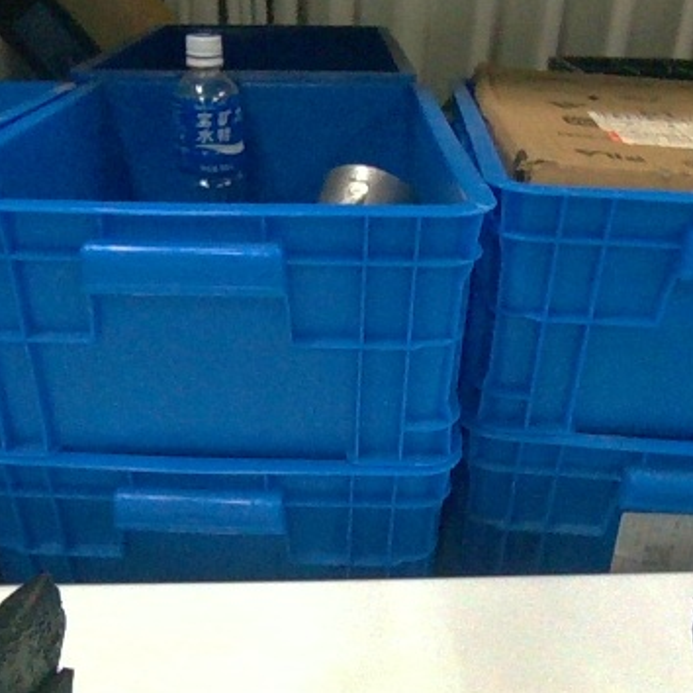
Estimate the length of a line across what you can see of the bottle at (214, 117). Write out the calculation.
Physical size ≈ 5.7 cm
Edges: (175, 120), (241, 115)
Apparent size = √((241 − 175)² + (120 − 115)²) = 66 px
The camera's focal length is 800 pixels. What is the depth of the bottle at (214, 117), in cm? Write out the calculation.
Distance from the camera = focal length × physical size ÷ apparent size = 800 × 5.7 ÷ 66 = 69.1 cm
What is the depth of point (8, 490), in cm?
48.1
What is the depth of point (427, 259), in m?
0.403
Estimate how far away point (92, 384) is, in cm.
44.9
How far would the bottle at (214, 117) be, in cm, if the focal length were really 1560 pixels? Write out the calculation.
Distance from the camera = focal length × physical size ÷ apparent size = 1560 × 5.7 ÷ 66 = 134.7 cm
